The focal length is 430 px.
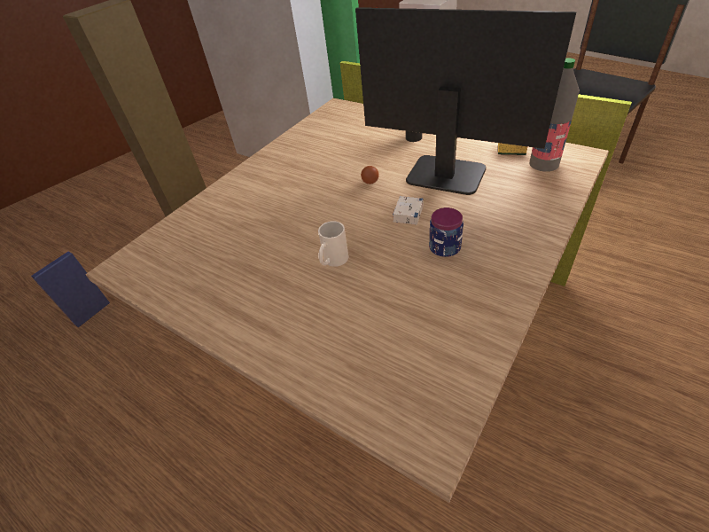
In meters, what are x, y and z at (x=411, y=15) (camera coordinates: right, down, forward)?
(0.143, -0.627, 1.080)

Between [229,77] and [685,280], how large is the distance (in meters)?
2.607

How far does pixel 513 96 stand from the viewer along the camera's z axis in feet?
3.629

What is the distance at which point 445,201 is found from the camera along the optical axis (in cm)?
126.2

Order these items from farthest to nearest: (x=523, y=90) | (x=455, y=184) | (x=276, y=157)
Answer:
(x=276, y=157)
(x=455, y=184)
(x=523, y=90)

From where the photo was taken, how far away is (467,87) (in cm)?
114.1

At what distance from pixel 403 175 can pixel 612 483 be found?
1.166 metres

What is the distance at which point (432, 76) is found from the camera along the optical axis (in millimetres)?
1162

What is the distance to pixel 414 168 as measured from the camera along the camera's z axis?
4.547 feet

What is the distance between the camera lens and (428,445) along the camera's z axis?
76.8 centimetres

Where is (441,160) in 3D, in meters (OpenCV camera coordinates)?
(0.262, -0.315, 1.294)

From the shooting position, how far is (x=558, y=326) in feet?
5.817

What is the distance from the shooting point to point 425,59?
3.736 feet

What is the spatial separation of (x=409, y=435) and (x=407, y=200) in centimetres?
67.1

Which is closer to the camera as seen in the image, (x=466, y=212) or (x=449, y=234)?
(x=449, y=234)

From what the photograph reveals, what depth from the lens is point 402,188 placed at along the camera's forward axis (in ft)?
4.363

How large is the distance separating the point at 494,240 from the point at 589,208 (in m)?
0.735

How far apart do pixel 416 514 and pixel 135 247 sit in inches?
46.15

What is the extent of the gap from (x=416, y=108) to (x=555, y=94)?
367mm

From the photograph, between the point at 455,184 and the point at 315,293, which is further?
the point at 455,184

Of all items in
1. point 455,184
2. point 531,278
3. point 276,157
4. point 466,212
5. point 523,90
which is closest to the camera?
point 531,278

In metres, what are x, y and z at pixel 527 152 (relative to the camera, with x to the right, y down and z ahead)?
(0.564, -0.371, 1.405)
